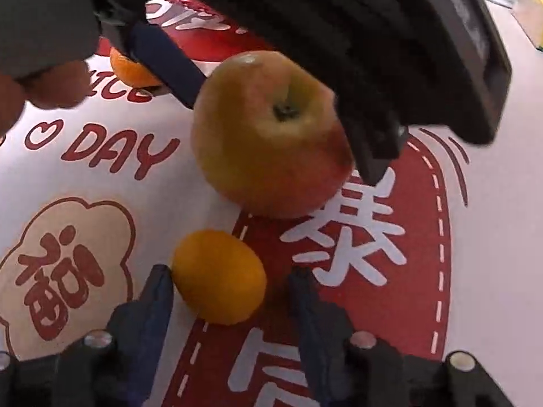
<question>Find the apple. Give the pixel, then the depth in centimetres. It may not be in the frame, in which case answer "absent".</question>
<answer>(267, 133), 11.4 centimetres</answer>
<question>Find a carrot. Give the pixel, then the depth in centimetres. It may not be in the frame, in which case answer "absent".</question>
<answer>absent</answer>
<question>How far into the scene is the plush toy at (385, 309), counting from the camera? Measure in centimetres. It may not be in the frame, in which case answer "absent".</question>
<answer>absent</answer>
